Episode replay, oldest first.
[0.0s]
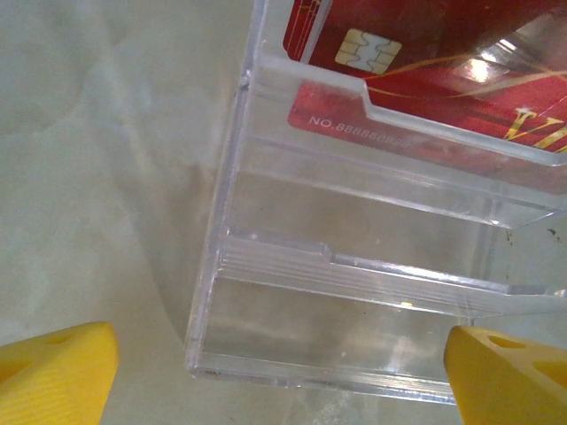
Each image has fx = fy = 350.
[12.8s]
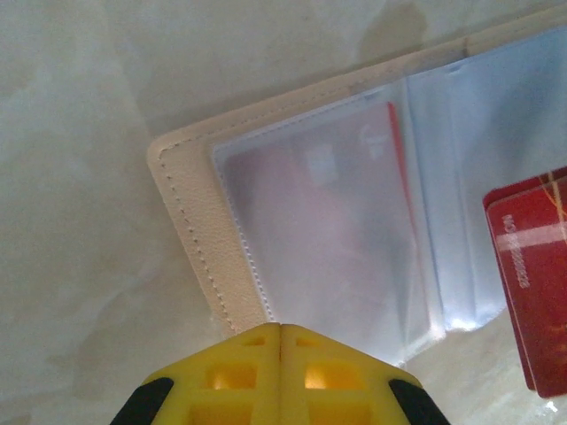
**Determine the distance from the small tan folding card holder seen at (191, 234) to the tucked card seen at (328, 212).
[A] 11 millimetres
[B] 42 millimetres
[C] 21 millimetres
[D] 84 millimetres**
B

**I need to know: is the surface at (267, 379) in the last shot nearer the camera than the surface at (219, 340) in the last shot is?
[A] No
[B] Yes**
B

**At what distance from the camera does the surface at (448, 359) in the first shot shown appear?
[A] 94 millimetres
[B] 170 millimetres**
A

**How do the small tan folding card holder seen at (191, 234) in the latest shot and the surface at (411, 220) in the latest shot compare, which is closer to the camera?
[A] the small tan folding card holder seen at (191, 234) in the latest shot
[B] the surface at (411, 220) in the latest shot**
A

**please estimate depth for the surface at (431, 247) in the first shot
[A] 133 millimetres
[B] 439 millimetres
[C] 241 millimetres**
A

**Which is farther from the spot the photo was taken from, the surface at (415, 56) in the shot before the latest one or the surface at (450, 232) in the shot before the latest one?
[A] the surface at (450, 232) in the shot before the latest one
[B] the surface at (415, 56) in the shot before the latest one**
A

